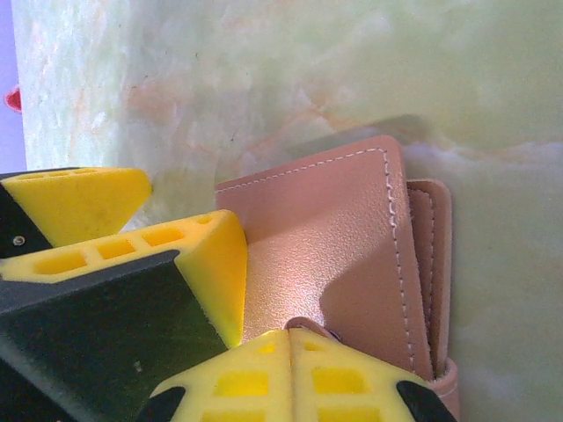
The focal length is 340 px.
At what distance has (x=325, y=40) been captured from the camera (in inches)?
3.87

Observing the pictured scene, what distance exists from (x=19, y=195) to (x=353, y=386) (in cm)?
16.2

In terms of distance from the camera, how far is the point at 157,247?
8.6 centimetres

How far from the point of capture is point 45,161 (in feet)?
1.226

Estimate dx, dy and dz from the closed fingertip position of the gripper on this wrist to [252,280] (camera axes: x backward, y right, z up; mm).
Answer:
(-22, -12, 13)

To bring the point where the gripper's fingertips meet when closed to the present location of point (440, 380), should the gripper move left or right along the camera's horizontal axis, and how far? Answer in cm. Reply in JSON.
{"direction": "right", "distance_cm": 3.3}

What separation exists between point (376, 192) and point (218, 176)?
78mm

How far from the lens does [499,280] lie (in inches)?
2.86

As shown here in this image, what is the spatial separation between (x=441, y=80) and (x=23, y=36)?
1.603ft

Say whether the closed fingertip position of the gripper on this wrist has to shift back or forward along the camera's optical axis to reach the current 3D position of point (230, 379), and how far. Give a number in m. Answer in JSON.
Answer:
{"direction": "back", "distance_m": 0.022}

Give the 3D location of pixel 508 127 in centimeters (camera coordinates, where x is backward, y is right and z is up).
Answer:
(-6.9, 4.6, 1.7)

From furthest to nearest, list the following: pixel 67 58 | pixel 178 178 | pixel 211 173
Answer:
pixel 67 58 → pixel 178 178 → pixel 211 173

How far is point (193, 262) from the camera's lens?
3.26 inches

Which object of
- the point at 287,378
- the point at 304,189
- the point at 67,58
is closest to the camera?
the point at 287,378

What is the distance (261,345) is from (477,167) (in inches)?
2.48

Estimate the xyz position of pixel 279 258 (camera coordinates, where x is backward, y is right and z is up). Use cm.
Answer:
(-10.6, -0.1, -1.4)

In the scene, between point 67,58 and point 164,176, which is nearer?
point 164,176

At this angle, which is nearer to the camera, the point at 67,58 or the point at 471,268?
the point at 471,268

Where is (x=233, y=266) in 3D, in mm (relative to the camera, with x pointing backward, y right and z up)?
(-103, -15, -17)

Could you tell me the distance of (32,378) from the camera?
6.4 cm

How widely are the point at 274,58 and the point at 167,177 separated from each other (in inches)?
3.51

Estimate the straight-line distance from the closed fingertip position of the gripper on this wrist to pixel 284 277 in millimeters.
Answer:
20

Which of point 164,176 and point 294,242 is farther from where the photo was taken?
point 164,176

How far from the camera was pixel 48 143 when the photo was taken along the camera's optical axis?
35.6 cm

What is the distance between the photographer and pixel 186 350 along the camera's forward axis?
0.085 m

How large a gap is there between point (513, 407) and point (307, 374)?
46mm

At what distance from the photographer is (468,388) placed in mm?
79
